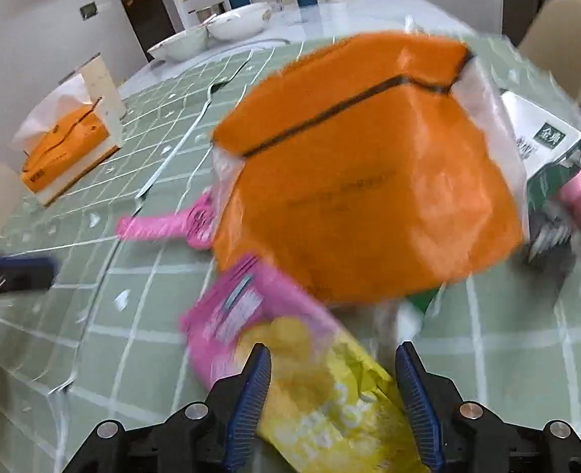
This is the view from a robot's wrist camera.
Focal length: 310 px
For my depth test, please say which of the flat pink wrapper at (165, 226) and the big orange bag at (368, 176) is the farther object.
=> The flat pink wrapper
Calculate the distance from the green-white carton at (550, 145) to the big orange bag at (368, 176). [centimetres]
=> 9.9 centimetres
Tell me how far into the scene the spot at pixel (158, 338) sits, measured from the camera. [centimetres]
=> 17.1 centimetres
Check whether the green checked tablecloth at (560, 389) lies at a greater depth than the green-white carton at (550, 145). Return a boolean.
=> False
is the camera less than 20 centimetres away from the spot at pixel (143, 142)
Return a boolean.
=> False
